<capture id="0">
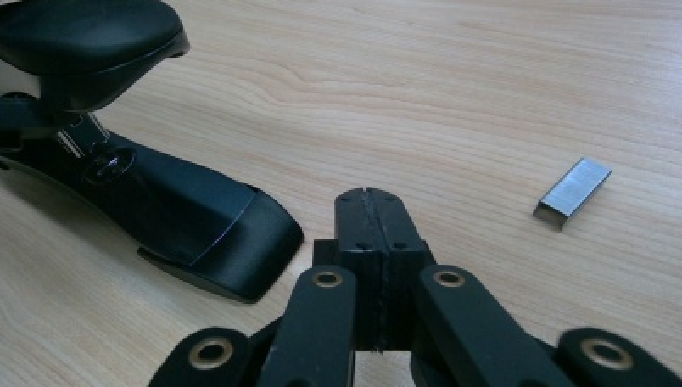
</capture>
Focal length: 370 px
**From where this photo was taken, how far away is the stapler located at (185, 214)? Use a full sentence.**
In camera coordinates, the stapler located at (185, 214) has a depth of 6.3 inches.

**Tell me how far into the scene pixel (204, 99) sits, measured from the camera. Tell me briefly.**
The range from the camera to pixel (204, 99) is 9.7 inches.

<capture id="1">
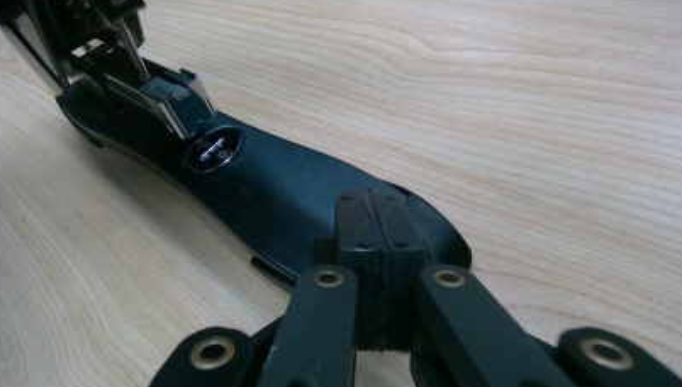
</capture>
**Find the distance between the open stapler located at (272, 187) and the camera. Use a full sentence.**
The picture puts the open stapler located at (272, 187) at a depth of 5.4 inches.

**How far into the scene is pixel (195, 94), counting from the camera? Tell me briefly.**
The distance from the camera to pixel (195, 94) is 5.5 inches.

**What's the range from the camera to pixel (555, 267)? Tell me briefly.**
The distance from the camera to pixel (555, 267) is 4.5 inches.

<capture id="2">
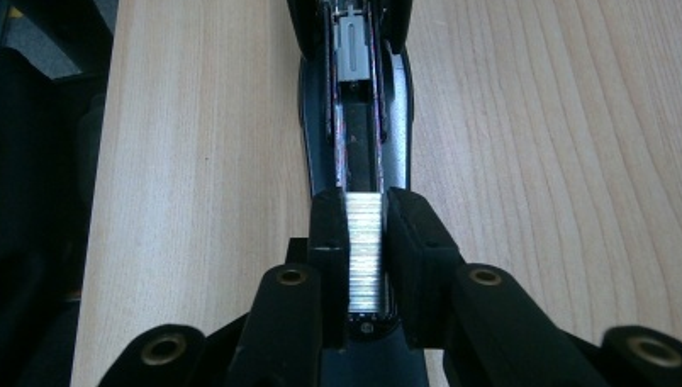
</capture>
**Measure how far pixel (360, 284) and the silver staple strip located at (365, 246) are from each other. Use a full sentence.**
The silver staple strip located at (365, 246) lies at a distance from pixel (360, 284) of about 0.4 inches.

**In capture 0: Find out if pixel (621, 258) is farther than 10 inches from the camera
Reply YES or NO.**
NO

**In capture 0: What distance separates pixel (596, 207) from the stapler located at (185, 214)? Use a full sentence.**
The vector from pixel (596, 207) to the stapler located at (185, 214) has a length of 7.0 inches.

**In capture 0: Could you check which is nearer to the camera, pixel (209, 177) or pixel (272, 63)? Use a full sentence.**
Looking at pixel (209, 177) and pixel (272, 63), what sits nearer the lens is pixel (209, 177).

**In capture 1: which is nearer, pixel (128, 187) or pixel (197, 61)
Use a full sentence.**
From the camera's viewpoint, the closer of pixel (128, 187) and pixel (197, 61) is pixel (128, 187).

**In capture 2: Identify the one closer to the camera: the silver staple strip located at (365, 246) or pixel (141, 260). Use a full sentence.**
The silver staple strip located at (365, 246) and pixel (141, 260) differ in depth, and the closer of them is the silver staple strip located at (365, 246).

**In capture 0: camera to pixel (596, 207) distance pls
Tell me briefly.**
The range from the camera to pixel (596, 207) is 6.3 inches.

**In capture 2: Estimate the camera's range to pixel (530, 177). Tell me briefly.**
Pixel (530, 177) appears at a camera distance of 6.6 inches.

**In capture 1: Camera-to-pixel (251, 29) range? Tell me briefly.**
The camera sees pixel (251, 29) at a depth of 10.1 inches.

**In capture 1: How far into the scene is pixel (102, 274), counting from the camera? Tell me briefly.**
The z-distance from the camera to pixel (102, 274) is 5.7 inches.

